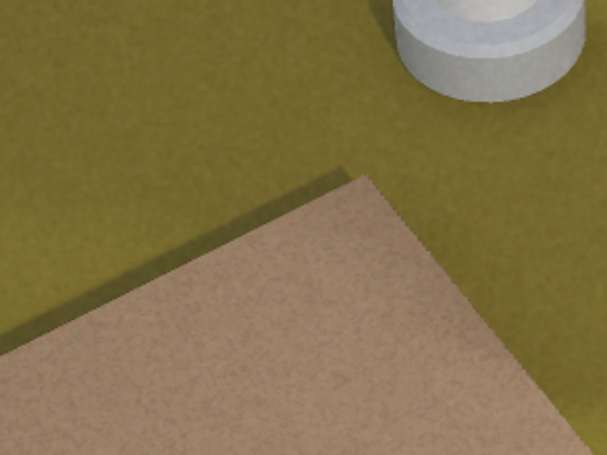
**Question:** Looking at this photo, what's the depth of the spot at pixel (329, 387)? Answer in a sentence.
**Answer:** Seen from the camera, the spot at pixel (329, 387) lies at a depth of 31.4 inches.

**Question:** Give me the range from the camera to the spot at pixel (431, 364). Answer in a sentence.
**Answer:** In camera coordinates, the spot at pixel (431, 364) has a depth of 31.4 inches.

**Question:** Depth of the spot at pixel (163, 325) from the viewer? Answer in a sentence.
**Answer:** Measured from the camera, the spot at pixel (163, 325) is 32.5 inches away.

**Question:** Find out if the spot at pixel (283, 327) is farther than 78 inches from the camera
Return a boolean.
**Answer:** false

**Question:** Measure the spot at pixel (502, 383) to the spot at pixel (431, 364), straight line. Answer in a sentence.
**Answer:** Between the spot at pixel (502, 383) and the spot at pixel (431, 364), the distance is 1.1 inches.

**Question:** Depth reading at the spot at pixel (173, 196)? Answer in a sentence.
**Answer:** The distance between the camera and the spot at pixel (173, 196) comes out to 35.6 inches.

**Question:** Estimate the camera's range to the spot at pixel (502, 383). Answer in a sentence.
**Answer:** From the lens, the spot at pixel (502, 383) is about 31.1 inches away.

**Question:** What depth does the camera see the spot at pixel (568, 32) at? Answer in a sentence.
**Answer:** Seen from the camera, the spot at pixel (568, 32) lies at a depth of 35.6 inches.

